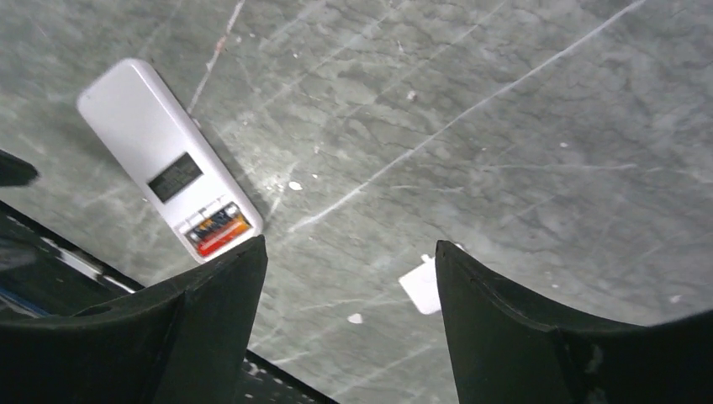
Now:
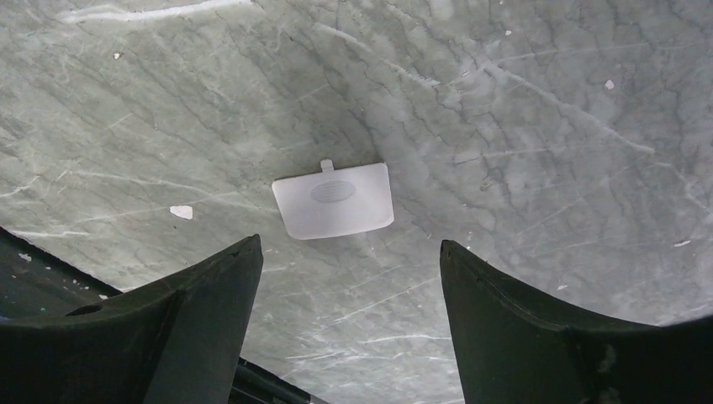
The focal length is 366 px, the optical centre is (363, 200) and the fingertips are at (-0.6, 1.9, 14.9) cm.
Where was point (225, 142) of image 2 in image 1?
[367, 264]
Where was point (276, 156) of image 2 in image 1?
[395, 262]
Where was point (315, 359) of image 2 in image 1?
out of view
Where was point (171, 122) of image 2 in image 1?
[338, 263]
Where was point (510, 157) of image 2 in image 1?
[535, 209]
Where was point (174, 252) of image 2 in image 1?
[357, 353]
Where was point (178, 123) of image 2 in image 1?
[342, 262]
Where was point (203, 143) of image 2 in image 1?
[356, 269]
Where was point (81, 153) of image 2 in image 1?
[300, 297]
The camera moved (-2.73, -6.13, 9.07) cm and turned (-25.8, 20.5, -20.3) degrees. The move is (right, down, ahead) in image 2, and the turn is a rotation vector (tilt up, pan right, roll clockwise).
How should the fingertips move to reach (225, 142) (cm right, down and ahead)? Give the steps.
Same point in image 1: (367, 264)
Lens distortion: small
Corrected for the turn = (367, 264) rotated by (25.8, -20.5, 20.3) degrees = (236, 68)
Disparity in y = 68 - 142 = -74 px
Pixels from centre = 68 - 200 = -132 px
Depth = (focal length * move down - pixels from centre * move ahead) / disparity = (366 * (-6.13) - (-132) * 9.07) / (-74) = (-2243.58 - (-1197.24)) / (-74) = -1046.34 / (-74) = 14.1 cm
Right of the camera = (x - centre x) * depth / focal length = (225 - 363) * 14.1 / 366 = -5.3 cm
Down from the camera = (y - centre y) * depth / focal length = (142 - 200) * 14.1 / 366 = -2.2 cm
From the fingertips = (right, down, depth) - fingertips = (-5.3, -2.2, 14.1) - (-0.6, 1.9, 14.9) = (-4.7, -4.1, -0.8) cm
Between the fingers? no
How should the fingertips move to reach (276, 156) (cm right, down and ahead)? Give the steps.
Same point in image 1: (395, 262)
Lens distortion: small
Corrected for the turn = (395, 262) rotated by (25.8, -20.5, 20.3) degrees = (267, 78)
Disparity in y = 78 - 156 = -78 px
Pixels from centre = 78 - 200 = -122 px
Depth = (focal length * move down - pixels from centre * move ahead) / disparity = (366 * (-6.13) - (-122) * 9.07) / (-78) = (-2243.58 - (-1106.54)) / (-78) = -1137.04 / (-78) = 14.6 cm
Right of the camera = (x - centre x) * depth / focal length = (276 - 363) * 14.6 / 366 = -3.5 cm
Down from the camera = (y - centre y) * depth / focal length = (156 - 200) * 14.6 / 366 = -1.8 cm
From the fingertips = (right, down, depth) - fingertips = (-3.5, -1.8, 14.6) - (-0.6, 1.9, 14.9) = (-2.9, -3.7, -0.3) cm
Between the fingers? no
